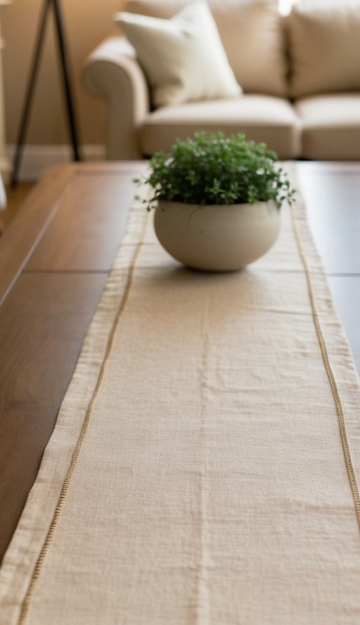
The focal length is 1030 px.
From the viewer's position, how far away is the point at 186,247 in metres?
1.72

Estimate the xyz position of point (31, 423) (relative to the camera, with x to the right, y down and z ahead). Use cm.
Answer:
(-18, 13, 125)

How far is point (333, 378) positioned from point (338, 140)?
9.69 feet

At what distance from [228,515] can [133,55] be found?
3.61 meters

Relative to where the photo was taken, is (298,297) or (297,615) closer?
(297,615)

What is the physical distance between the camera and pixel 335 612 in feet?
2.91

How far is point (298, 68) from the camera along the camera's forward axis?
475 centimetres

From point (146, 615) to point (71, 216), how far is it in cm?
137

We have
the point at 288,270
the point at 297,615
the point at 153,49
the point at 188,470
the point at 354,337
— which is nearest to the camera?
the point at 297,615

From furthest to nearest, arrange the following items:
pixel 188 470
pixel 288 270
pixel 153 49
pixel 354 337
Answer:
1. pixel 153 49
2. pixel 288 270
3. pixel 354 337
4. pixel 188 470

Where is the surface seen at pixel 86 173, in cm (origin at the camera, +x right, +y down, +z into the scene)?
(-23, -35, 255)

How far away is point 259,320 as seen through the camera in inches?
61.7

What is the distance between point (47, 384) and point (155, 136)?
290 centimetres

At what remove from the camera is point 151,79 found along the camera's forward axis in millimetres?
4365

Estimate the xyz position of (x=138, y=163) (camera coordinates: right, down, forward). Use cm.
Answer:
(-11, -39, 268)

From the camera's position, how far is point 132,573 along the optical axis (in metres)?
0.95

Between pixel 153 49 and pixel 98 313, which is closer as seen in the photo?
pixel 98 313

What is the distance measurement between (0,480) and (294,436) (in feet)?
1.11

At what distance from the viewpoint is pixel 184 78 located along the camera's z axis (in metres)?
4.34

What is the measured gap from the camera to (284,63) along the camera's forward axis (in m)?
4.80

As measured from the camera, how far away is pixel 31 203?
225cm

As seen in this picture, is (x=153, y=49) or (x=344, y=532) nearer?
(x=344, y=532)

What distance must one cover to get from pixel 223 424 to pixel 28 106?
13.7 feet
